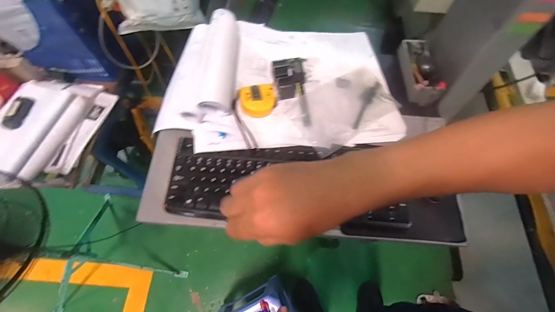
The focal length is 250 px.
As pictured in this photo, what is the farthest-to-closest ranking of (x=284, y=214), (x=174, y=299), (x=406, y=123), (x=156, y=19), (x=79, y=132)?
(x=174, y=299) > (x=79, y=132) > (x=156, y=19) > (x=406, y=123) > (x=284, y=214)

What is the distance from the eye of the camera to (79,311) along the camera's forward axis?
134.5 cm

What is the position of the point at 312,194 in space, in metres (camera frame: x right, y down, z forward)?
(0.032, 0.035, 0.232)

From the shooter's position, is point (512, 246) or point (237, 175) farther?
point (512, 246)

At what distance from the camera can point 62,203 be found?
1290 mm

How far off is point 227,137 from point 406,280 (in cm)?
138.3

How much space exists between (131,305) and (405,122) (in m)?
1.569

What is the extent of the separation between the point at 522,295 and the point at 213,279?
1407 millimetres

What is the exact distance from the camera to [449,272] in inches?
54.31

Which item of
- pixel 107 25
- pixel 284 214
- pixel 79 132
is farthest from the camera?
pixel 79 132

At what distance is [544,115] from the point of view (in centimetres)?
22.9

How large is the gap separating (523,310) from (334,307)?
31.38 inches

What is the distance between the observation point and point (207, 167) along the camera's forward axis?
0.474 meters

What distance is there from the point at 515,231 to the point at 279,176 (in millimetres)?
1205

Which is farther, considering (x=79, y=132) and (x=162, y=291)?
(x=162, y=291)

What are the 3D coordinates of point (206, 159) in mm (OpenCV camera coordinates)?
(-134, 7, 481)

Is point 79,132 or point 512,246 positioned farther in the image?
point 512,246

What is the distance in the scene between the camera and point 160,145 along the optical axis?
514 mm

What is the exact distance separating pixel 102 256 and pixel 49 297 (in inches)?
17.70

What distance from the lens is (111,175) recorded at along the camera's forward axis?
1.692m

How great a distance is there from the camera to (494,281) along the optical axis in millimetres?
1147

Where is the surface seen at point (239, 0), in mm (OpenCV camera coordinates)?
(-311, -1284, 2086)

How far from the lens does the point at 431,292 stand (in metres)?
1.351
